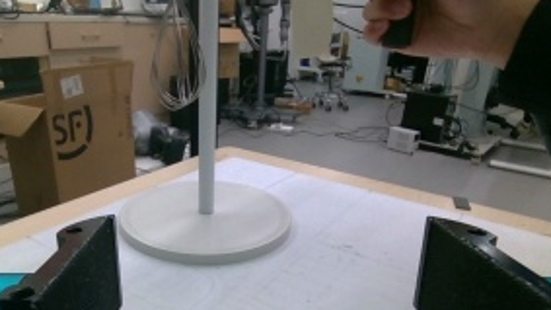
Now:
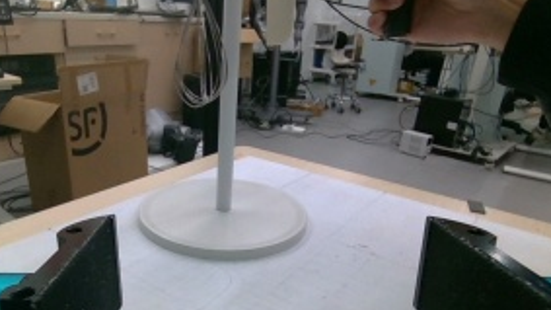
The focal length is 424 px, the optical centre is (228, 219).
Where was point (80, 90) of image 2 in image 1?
[64, 93]
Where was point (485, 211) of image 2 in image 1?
[470, 207]
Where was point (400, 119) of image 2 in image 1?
[386, 116]
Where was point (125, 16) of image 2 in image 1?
[109, 18]
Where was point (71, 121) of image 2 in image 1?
[55, 125]
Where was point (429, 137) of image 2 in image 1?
[416, 133]
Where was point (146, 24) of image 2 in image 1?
[131, 25]
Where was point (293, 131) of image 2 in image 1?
[281, 130]
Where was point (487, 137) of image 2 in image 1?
[473, 132]
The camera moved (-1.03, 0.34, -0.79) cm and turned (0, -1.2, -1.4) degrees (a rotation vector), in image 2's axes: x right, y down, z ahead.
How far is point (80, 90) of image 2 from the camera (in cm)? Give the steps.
Same point in image 1: (64, 93)
Lens distortion: small
With the camera's turn undone = (64, 93) rotated by (0, 1.2, 1.4) degrees = (77, 90)
Disparity in x = 77 - 80 = -3 px, too small to triangulate
Depth by eye: about 170.2 cm
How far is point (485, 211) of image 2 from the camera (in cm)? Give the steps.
Same point in image 1: (470, 207)
Lens distortion: small
With the camera's turn undone = (470, 207) rotated by (0, 1.2, 1.4) degrees = (482, 213)
Disparity in x = 482 - 485 = -3 px, too small to triangulate
Depth by eye: about 62.1 cm
